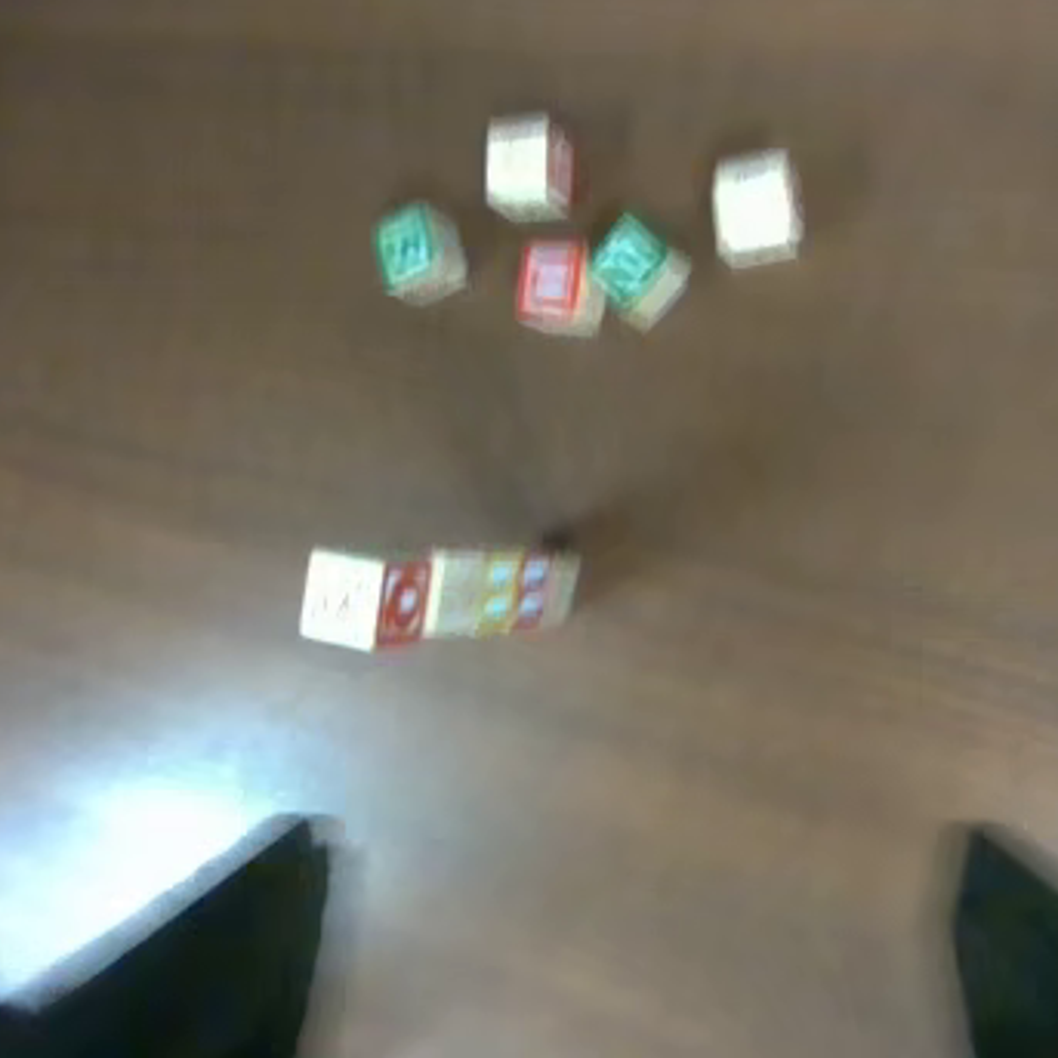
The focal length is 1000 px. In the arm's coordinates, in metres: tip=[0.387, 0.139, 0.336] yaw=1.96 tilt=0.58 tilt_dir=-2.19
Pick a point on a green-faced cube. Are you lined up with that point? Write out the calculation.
Green-faced cube: pixel (636, 263)
Where the gripper would land: (910, 627)
Error right in the image ≈ -0.111 m
Error up in the image ≈ 0.158 m
Image right, in the arm's axes = (cos(yaw), sin(yaw)) = (cos(1.96), sin(1.96)) = (-0.379, 0.925)
Image up, in the arm's axes = (-sin(yaw), cos(yaw)) = (-0.925, -0.379)
Move = error right × image right + error up × image up = -0.111 × (-0.379, 0.925) + 0.158 × (-0.925, -0.379) = (-0.104, -0.163) m
New position = tip + move = (0.387, 0.139) + (-0.104, -0.163) = (0.283, -0.024) m
Length of the move = √((-0.104)² + (-0.163)²) = 0.193 m
Lined up (within 0.02 m)? 0.193 ≥ 0.02, so no
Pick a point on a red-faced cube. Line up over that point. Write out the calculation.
Red-faced cube: pixel (562, 300)
Where the gripper would land: (910, 627)
Error right in the image ≈ -0.146 m
Error up in the image ≈ 0.144 m
Image right, in the arm's axes = (cos(yaw), sin(yaw)) = (cos(1.96), sin(1.96)) = (-0.379, 0.925)
Image up, in the arm's axes = (-sin(yaw), cos(yaw)) = (-0.925, -0.379)
Move = error right × image right + error up × image up = -0.146 × (-0.379, 0.925) + 0.144 × (-0.925, -0.379) = (-0.078, -0.190) m
New position = tip + move = (0.387, 0.139) + (-0.078, -0.190) = (0.309, -0.051) m
Length of the move = √((-0.078)² + (-0.190)²) = 0.205 m
Lined up before the move (within 0.02 m)? 0.205 ≥ 0.02, so no
